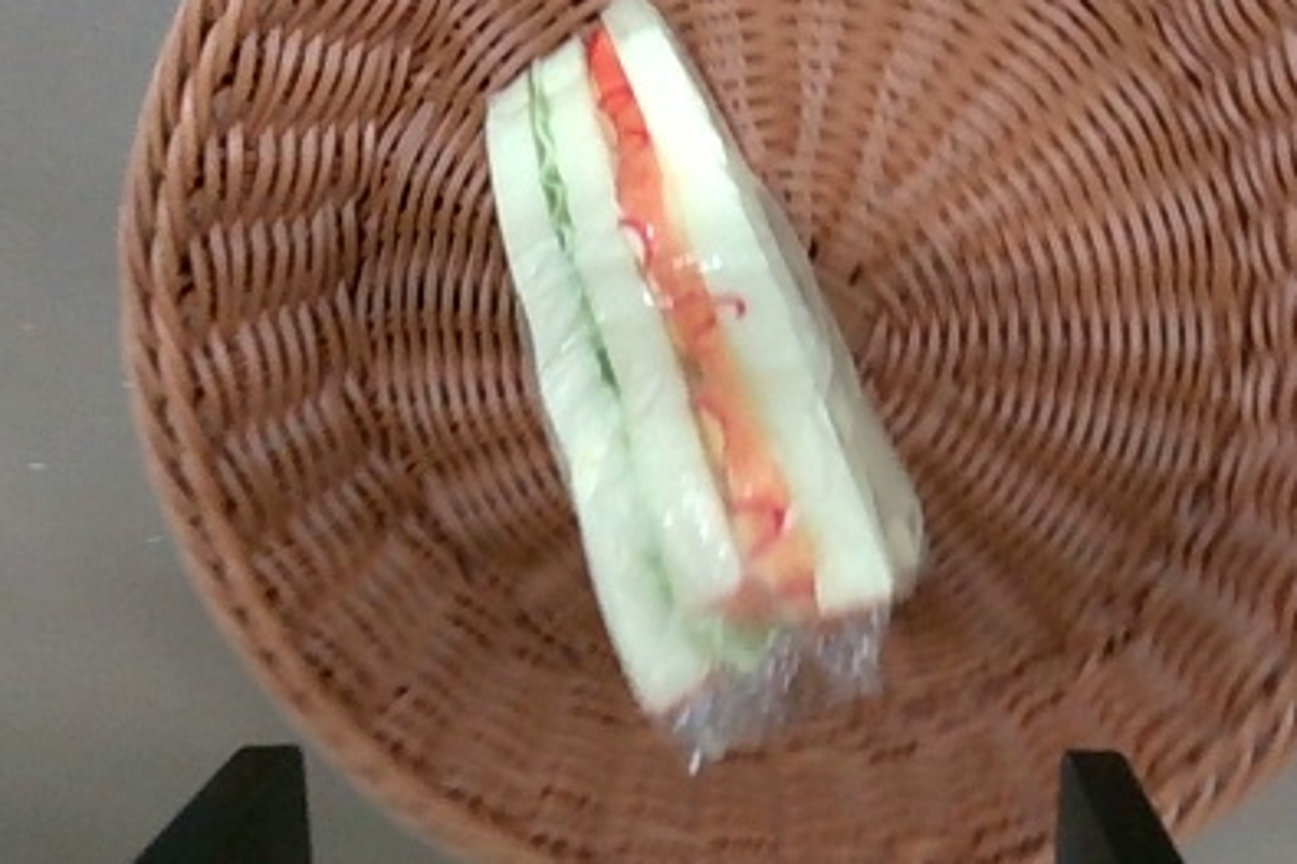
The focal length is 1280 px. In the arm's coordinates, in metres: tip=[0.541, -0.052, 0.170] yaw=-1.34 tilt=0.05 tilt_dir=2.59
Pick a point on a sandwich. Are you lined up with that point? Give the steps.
Sandwich: pixel (684, 402)
Going straight down, the gripper lands at: (720, 628)
Offset right in the picture ≈ -0.008 m
Offset up in the picture ≈ 0.033 m
Picture right, in the arm's axes = (cos(yaw), sin(yaw)) = (cos(-1.34), sin(-1.34)) = (0.229, -0.973)
Picture up, in the arm's axes = (-sin(yaw), cos(yaw)) = (0.973, 0.229)
Move = offset right × picture right + offset up × picture up = -0.008 × (0.229, -0.973) + 0.033 × (0.973, 0.229) = (0.030, 0.015) m
Target = tip + move = (0.541, -0.052) + (0.030, 0.015) = (0.571, -0.037) m
Distance to move = √(0.030² + 0.015²) = 0.034 m
Lined up (within 0.02 m)? 0.034 ≥ 0.02, so no
